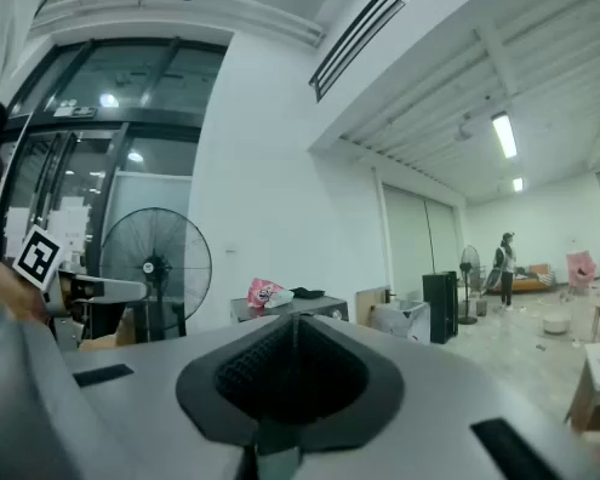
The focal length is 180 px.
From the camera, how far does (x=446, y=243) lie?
3.938 meters

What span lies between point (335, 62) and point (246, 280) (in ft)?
9.126

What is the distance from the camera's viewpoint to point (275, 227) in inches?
68.82

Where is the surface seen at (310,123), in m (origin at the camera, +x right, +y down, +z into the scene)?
(0.136, -1.409, 1.933)

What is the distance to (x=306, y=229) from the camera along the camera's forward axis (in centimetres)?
190.1

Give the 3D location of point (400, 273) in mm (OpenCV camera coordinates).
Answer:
(1681, 582, 2841)

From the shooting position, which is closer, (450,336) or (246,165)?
(246,165)

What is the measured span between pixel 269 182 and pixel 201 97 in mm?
1657

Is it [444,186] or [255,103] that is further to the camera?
[444,186]

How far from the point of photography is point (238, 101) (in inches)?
65.84

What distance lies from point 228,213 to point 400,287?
2826 millimetres

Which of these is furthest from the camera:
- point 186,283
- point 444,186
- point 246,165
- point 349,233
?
point 444,186

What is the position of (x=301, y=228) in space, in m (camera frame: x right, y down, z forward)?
(0.012, -0.117, 1.872)

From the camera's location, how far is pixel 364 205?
235.6 centimetres

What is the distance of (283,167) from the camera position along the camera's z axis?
1.849 meters

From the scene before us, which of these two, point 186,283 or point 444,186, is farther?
point 444,186

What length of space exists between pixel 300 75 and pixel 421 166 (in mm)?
2648

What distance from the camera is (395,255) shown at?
2823mm

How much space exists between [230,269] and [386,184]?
9.241 feet

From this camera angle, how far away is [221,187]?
1.542m

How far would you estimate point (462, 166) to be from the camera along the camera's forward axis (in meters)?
2.689

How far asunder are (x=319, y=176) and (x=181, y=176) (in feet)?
5.144

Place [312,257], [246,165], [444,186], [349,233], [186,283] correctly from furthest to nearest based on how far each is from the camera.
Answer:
[444,186] → [349,233] → [312,257] → [246,165] → [186,283]
